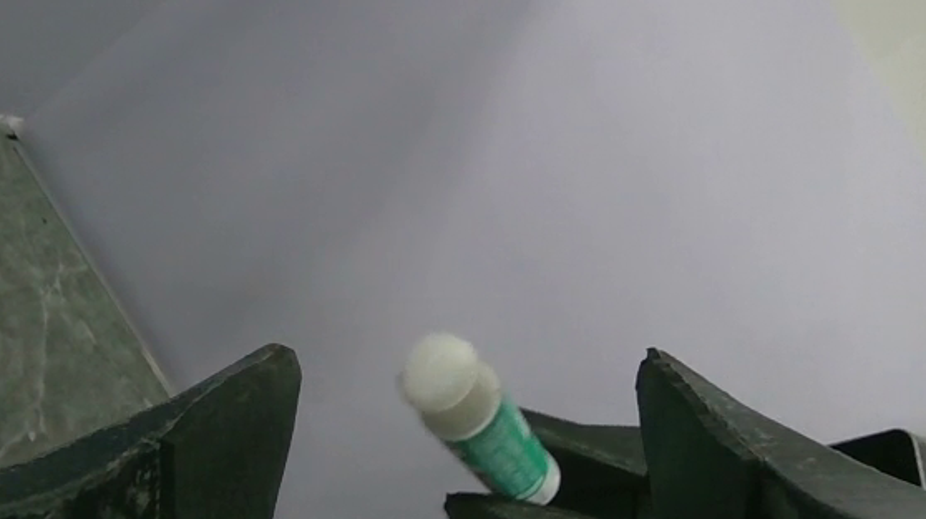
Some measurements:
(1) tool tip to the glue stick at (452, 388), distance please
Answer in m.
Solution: 0.007 meters
